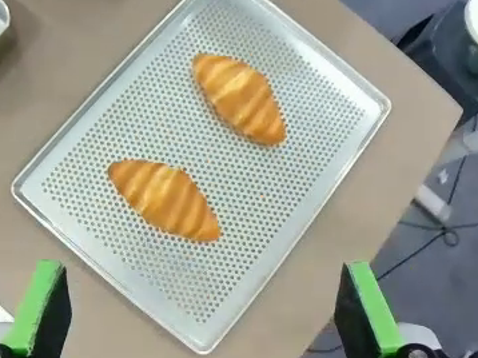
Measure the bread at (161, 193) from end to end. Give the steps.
True size ≈ 13.2 cm
Opposite edges: (127, 161), (212, 240)
Size in the image = √((212 − 127)² + (240 − 161)²) = 116 px
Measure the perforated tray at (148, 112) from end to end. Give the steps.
True size ≈ 40.8 cm
Opposite edges: (103, 276), (308, 34)
Size in the image = √((308 − 103)² + (276 − 34)²) = 317 px
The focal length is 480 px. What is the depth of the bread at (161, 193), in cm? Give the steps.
Depth = focal length × true size / size in the image = 480 × 13.2 / 116 = 54.6 cm
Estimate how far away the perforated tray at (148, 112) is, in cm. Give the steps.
Depth = focal length × true size / size in the image = 480 × 40.8 / 317 = 61.8 cm
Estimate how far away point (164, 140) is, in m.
0.588
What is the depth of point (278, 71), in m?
0.625
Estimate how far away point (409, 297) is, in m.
1.459
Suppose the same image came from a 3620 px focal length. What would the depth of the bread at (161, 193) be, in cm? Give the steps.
Depth = focal length × true size / size in the image = 3620 × 13.2 / 116 = 411.9 cm
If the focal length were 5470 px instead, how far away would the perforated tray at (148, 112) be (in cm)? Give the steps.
Depth = focal length × true size / size in the image = 5470 × 40.8 / 317 = 704.0 cm
